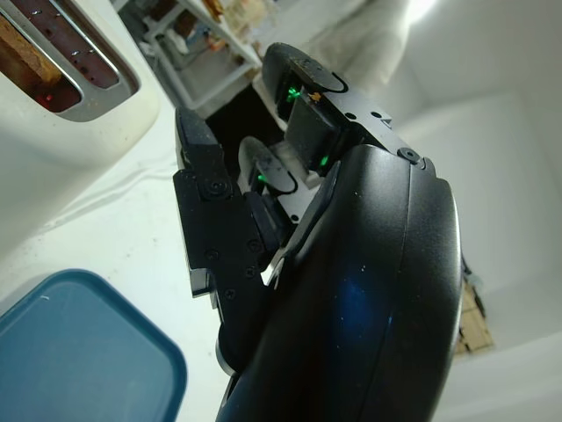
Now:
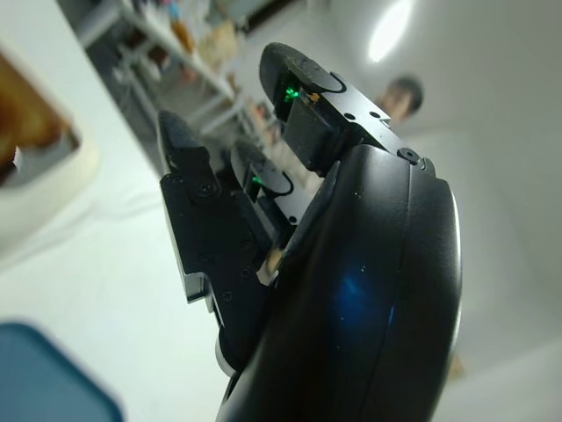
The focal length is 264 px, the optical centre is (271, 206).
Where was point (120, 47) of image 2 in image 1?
[146, 20]
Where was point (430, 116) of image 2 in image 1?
[475, 79]
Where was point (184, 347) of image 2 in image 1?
hidden
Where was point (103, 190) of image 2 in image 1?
[147, 151]
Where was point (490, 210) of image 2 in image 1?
[537, 183]
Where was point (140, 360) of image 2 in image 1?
[192, 315]
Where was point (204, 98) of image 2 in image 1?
[229, 68]
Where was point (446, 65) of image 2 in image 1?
[495, 21]
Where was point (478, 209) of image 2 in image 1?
[523, 182]
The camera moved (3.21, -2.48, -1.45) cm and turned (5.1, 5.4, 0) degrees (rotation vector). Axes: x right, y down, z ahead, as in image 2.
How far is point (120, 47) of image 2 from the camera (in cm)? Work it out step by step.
In image 1: (146, 20)
Lens distortion: small
With the camera's turn undone = (146, 20) rotated by (-5.1, -5.4, 0) degrees = (122, 45)
Parallax in x = 122 - 120 = 2 px, too small to triangulate
Depth: about 262.8 cm
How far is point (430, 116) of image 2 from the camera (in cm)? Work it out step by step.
In image 1: (475, 79)
Lens distortion: small
With the camera's turn undone = (475, 79) rotated by (-5.1, -5.4, 0) degrees = (432, 114)
Parallax in x = 432 - 430 = 2 px, too small to triangulate
Depth: about 288.0 cm
